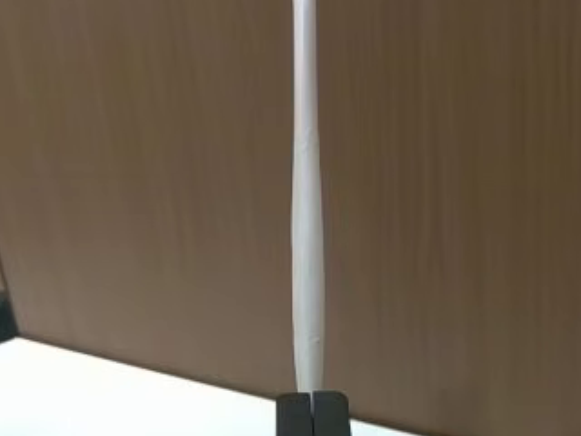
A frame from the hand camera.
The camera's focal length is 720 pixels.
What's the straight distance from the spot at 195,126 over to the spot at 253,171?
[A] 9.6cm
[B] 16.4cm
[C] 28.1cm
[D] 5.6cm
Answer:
D
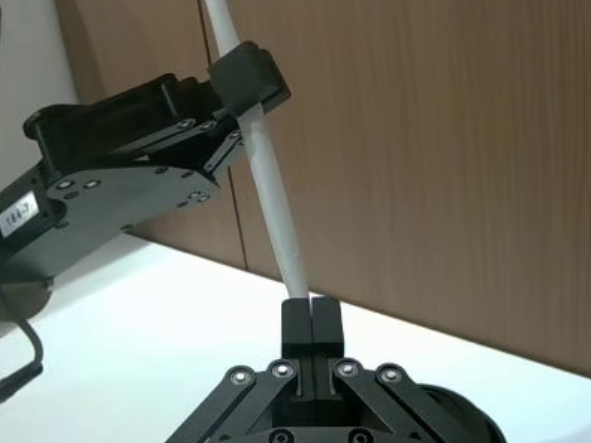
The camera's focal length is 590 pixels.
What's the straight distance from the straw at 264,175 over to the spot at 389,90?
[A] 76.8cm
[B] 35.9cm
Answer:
B
